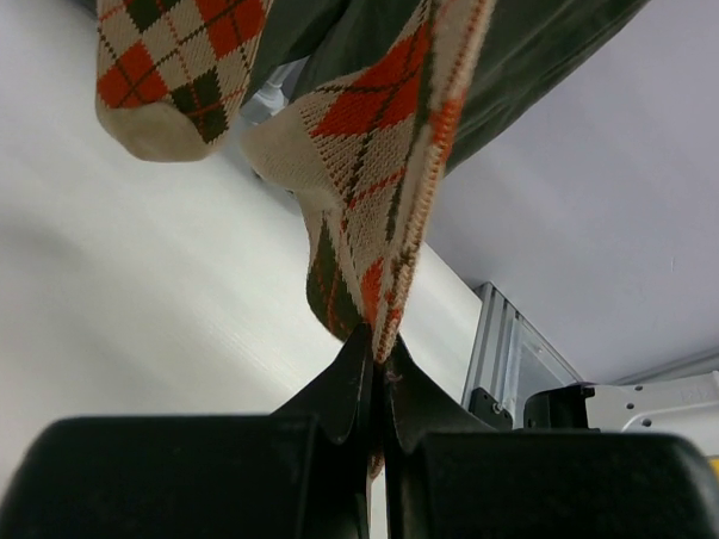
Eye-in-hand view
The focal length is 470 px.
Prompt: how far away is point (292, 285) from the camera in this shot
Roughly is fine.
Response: 18 in

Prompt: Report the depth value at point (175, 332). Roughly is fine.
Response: 14 in

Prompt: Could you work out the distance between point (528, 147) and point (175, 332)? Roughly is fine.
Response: 19 in

